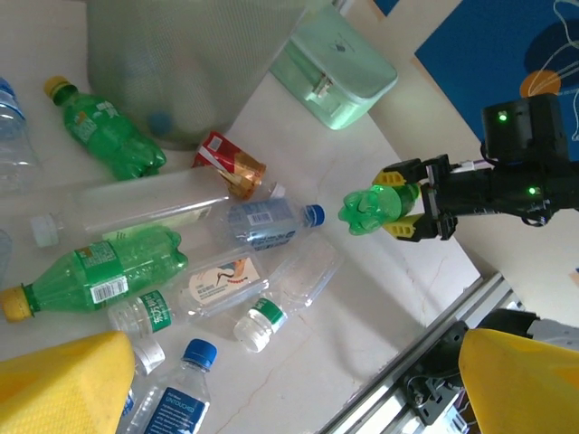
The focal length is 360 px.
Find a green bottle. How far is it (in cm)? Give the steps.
Position in the image: (373, 208)
Edges: (372, 185), (386, 223)
Apparent span = sqrt((386 - 372)^2 + (223 - 185)^2) = 40 px
Physical span ≈ 5.4 cm
Distance = focal length * physical span / apparent span = 360 * 5.4 / 40 = 48.6 cm
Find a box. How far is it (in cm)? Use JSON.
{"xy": [335, 68], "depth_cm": 65.1}
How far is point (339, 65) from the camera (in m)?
0.664
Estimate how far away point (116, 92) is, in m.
0.421
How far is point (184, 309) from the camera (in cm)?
35.1
